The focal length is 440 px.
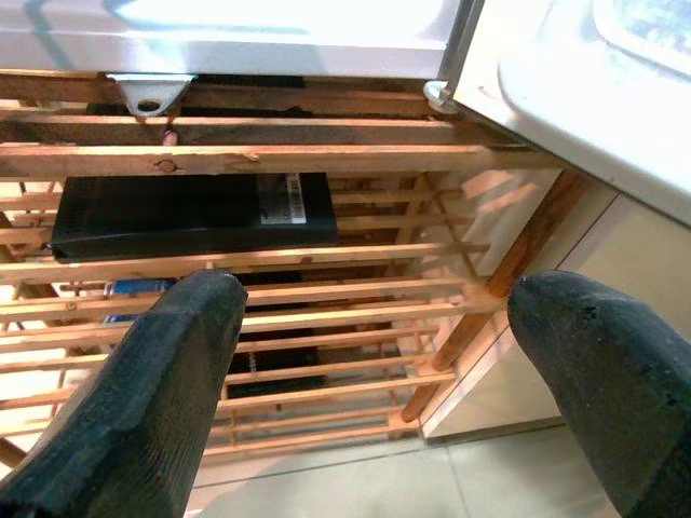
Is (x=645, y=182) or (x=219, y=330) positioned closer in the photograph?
(x=219, y=330)

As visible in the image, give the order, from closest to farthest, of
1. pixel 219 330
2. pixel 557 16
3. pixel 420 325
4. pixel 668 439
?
pixel 668 439 < pixel 219 330 < pixel 557 16 < pixel 420 325

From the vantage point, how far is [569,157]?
7.53 inches

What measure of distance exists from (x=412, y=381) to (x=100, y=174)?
52.1 cm

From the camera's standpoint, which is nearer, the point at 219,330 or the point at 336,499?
the point at 219,330

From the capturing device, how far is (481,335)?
54.5 cm

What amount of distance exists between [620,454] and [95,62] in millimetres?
296

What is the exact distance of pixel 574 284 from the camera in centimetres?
8.3

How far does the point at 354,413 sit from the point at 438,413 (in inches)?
6.23

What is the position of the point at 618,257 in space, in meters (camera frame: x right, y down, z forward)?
(0.223, 0.003, 0.355)

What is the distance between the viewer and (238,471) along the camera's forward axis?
748 millimetres

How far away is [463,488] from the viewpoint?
0.772 metres

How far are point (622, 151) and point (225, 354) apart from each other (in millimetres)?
164

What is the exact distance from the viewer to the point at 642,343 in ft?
0.213

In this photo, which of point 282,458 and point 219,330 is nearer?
point 219,330

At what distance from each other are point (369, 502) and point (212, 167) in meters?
0.705

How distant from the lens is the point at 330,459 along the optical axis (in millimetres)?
777

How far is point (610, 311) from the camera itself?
72 millimetres

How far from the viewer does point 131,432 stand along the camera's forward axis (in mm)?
55

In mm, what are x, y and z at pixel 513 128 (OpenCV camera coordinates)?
(94, -71, 244)

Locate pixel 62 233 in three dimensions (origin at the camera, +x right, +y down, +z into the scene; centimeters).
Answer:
(-24.7, -1.8, 37.1)

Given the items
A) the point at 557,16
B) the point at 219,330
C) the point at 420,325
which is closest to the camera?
the point at 219,330

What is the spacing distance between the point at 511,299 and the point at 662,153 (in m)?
0.107
